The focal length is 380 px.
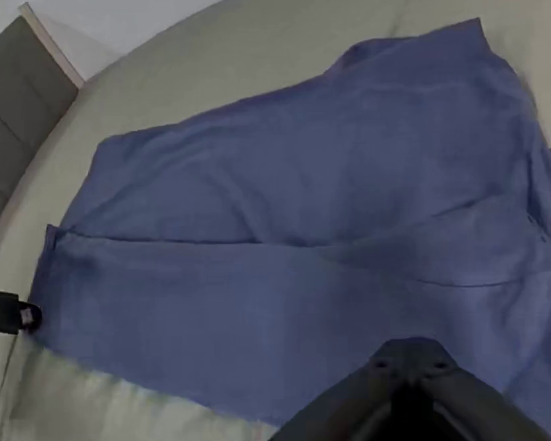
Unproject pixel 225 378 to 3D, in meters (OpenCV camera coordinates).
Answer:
(-0.041, 0.109, 0.256)

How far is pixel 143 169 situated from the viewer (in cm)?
51.3

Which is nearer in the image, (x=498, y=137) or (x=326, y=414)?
(x=326, y=414)

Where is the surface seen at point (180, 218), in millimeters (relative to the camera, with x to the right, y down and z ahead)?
(-103, -1, 405)

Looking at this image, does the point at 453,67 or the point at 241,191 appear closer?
the point at 453,67

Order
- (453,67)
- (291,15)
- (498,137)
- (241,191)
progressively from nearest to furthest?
(498,137), (453,67), (241,191), (291,15)

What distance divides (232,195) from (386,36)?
27.5 centimetres

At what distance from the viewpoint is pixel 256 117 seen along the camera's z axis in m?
0.443

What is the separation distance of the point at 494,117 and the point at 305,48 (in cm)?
32.4

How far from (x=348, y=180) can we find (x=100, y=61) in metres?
1.237

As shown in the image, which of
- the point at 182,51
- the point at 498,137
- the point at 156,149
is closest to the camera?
the point at 498,137

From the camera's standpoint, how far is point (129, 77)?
0.906 metres

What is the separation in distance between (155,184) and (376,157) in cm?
29.1

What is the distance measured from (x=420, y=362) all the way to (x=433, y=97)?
0.283 meters

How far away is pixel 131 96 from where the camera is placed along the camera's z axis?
78.5 cm

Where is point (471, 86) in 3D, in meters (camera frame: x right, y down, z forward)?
(0.168, -0.120, 0.286)

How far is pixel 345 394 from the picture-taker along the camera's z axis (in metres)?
0.082

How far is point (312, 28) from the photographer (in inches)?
21.02

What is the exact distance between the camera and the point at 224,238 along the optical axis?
35.2cm

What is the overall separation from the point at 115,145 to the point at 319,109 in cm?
40.8

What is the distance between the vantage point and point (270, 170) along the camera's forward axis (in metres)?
0.369

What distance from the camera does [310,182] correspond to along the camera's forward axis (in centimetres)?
33.1

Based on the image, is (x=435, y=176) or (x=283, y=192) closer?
(x=435, y=176)
